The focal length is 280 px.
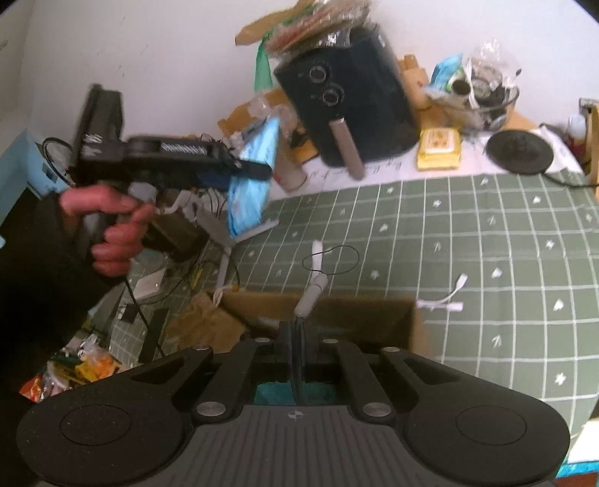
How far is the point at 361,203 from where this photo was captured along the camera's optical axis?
0.554 metres

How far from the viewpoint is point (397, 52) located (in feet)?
2.133

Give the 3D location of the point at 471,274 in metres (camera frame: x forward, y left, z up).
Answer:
(0.350, -0.246, -0.040)

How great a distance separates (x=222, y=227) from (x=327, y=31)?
0.460 meters

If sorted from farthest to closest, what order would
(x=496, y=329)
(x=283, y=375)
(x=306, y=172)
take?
(x=306, y=172)
(x=496, y=329)
(x=283, y=375)

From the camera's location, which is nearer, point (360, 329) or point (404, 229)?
point (360, 329)

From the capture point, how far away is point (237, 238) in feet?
2.124

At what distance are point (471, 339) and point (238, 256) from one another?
505 mm

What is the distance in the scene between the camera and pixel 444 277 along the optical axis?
0.369 metres

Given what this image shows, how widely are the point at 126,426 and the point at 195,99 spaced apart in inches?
51.10

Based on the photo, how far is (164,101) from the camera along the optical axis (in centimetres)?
112.1

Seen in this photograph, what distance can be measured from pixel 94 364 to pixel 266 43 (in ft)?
5.969

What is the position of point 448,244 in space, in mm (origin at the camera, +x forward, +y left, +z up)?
(399, -233, 1)

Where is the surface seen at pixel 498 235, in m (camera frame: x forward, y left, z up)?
(0.359, -0.307, 0.017)

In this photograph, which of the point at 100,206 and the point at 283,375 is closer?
the point at 283,375

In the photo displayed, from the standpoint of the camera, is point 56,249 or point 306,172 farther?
point 306,172

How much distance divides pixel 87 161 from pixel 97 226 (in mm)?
59

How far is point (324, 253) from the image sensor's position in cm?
51.8

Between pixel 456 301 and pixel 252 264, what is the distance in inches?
16.25

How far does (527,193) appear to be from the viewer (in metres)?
0.368

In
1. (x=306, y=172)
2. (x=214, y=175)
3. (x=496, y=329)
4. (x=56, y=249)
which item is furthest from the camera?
(x=306, y=172)

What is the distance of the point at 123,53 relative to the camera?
0.910 meters

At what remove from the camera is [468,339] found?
0.977ft
